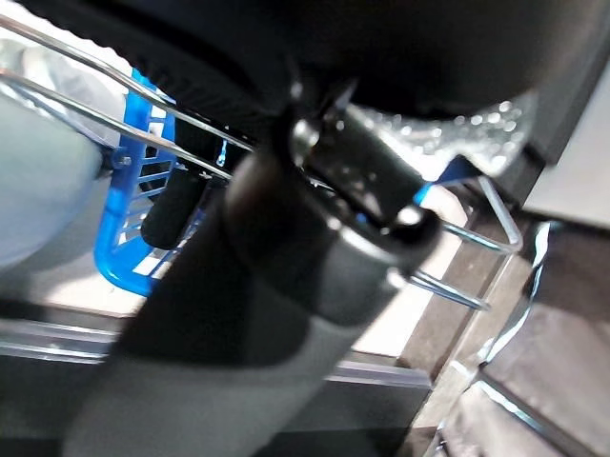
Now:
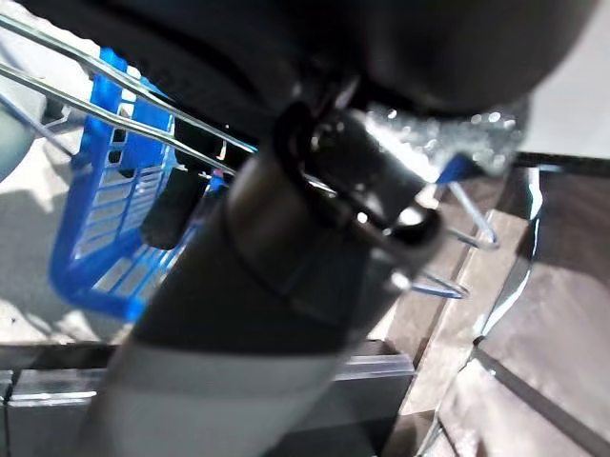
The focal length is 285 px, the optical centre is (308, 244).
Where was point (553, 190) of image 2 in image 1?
[557, 244]
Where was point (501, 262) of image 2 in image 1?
[511, 298]
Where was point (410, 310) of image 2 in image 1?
[428, 331]
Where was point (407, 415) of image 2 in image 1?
[418, 428]
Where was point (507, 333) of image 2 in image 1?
[509, 360]
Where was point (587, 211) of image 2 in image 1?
[582, 264]
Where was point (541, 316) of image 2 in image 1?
[538, 347]
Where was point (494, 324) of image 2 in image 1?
[497, 351]
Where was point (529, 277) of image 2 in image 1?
[528, 314]
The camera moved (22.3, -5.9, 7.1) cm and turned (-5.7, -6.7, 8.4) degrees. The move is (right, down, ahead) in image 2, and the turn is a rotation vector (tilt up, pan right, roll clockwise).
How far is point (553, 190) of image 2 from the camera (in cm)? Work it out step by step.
Match in image 1: (557, 244)
Lens distortion: small
With the camera's turn undone = (557, 244) rotated by (5.7, 6.7, -8.4) degrees = (621, 170)
Parallax in x = 621 - 553 = 68 px
Pixels from centre = 621 - 308 = 313 px
Depth = (focal length · move right - pixels from centre · move ahead) / parallax = (285 · 22.3 - 313 · 7.1) / 68 = (6355.5 - 2222.3) / 68 = 4133.2 / 68 = 60.8 cm
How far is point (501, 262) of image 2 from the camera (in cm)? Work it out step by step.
Match in image 1: (511, 298)
Lens distortion: small
With the camera's turn undone = (511, 298) rotated by (5.7, 6.7, -8.4) degrees = (568, 238)
Parallax in x = 568 - 501 = 67 px
Pixels from centre = 568 - 308 = 260 px
Depth = (focal length · move right - pixels from centre · move ahead) / parallax = (285 · 22.3 - 260 · 7.1) / 67 = (6355.5 - 1846) / 67 = 4509.5 / 67 = 67.3 cm
